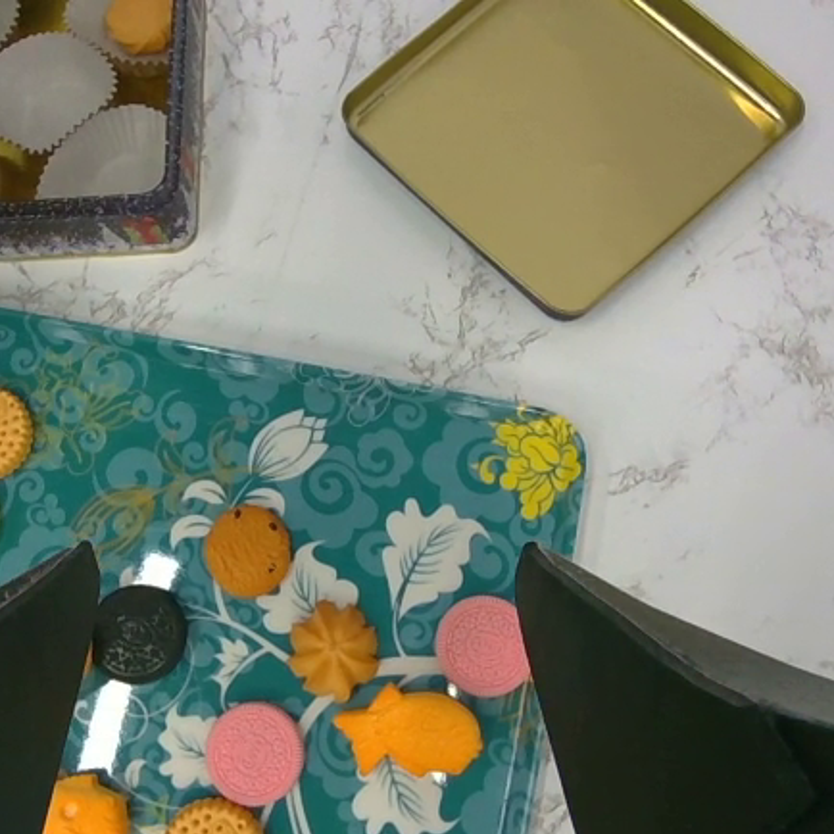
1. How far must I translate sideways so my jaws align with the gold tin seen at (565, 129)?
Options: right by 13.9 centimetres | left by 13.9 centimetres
right by 13.9 centimetres
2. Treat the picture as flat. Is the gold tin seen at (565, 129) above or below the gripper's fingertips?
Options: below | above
above
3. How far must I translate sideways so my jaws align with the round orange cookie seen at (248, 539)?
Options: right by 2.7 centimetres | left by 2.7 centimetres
left by 2.7 centimetres
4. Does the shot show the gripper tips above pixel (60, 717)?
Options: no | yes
yes
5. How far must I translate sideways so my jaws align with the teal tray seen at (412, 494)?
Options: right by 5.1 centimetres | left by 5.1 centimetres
right by 5.1 centimetres
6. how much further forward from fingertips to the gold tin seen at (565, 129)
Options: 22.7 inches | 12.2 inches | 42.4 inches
12.2 inches
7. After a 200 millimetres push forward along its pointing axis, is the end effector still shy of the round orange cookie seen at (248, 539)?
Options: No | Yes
No
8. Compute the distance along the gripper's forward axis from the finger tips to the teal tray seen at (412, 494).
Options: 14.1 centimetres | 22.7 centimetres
14.1 centimetres
